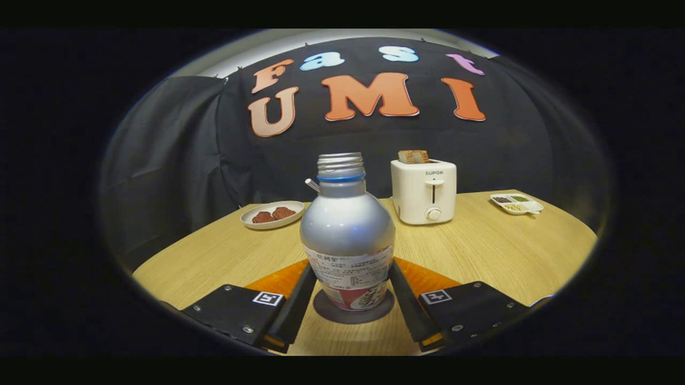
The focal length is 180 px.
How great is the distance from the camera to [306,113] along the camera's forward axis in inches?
29.22

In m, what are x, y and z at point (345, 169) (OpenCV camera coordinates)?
(-0.001, -0.019, 0.096)

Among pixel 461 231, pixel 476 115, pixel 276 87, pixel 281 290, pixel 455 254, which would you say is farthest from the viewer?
pixel 276 87

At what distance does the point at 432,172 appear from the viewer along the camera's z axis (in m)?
0.34

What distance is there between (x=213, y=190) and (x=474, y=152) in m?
1.47

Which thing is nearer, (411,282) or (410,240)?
(411,282)

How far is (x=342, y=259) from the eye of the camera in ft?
0.32

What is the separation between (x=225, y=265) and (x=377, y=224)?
34.2 cm

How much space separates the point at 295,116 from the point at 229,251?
0.76 metres

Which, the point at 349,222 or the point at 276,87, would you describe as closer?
the point at 349,222

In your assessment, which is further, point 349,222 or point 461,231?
point 461,231

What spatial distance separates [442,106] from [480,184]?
416 millimetres

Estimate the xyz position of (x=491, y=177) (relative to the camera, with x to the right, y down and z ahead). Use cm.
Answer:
(64.4, -11.3, 58.1)

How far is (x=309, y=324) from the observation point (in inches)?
5.75

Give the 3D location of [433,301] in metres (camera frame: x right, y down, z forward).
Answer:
(0.044, 0.059, 0.066)

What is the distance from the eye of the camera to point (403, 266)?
0.12 metres

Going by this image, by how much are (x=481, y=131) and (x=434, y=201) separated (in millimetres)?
529

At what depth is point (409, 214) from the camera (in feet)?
1.25

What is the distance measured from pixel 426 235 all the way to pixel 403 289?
0.899 ft

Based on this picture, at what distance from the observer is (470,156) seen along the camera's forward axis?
58.3 centimetres

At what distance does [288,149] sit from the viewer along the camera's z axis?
0.85 metres

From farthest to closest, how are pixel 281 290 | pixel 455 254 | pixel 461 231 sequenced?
pixel 461 231
pixel 455 254
pixel 281 290

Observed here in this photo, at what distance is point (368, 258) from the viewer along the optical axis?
0.10m
